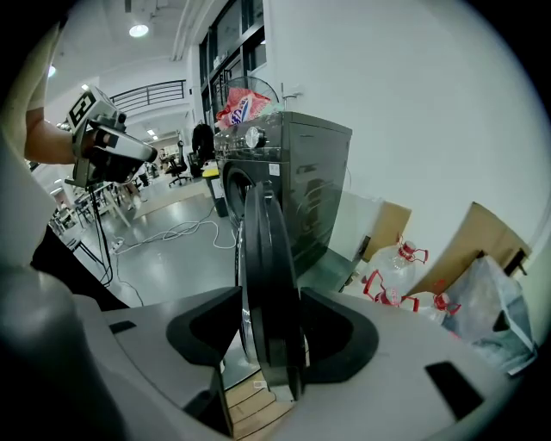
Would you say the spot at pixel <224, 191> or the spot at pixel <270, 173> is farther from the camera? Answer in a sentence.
The spot at pixel <224, 191> is more distant.
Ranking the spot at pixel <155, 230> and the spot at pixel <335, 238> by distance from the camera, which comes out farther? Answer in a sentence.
The spot at pixel <155, 230> is farther.
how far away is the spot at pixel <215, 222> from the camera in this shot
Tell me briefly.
Estimated at 142.6 cm.
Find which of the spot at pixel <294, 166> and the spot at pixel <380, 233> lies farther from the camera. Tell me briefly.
The spot at pixel <380, 233>, by depth.
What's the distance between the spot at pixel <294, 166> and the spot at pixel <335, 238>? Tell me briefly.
roughly 71.3 cm
